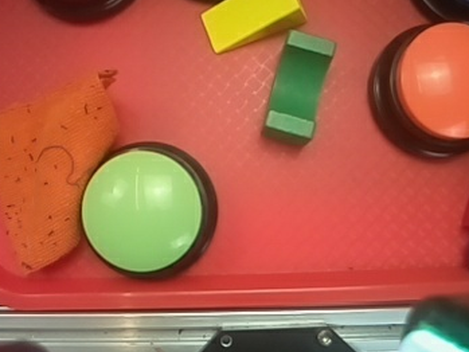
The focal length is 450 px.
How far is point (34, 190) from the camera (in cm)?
26.5
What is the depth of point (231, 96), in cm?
28.9
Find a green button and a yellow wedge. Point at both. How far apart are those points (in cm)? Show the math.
Green button: pixel (141, 211), depth ≈ 25.2 cm
Yellow wedge: pixel (253, 12), depth ≈ 27.6 cm
Offset across the image ≈ 14.0 cm
Depth offset = 27.6 - 25.2 = 2.4 cm
Distance = √(offset across the image² + depth offset²) = √(14.0² + 2.4²) = 14.2 cm
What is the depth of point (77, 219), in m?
0.261
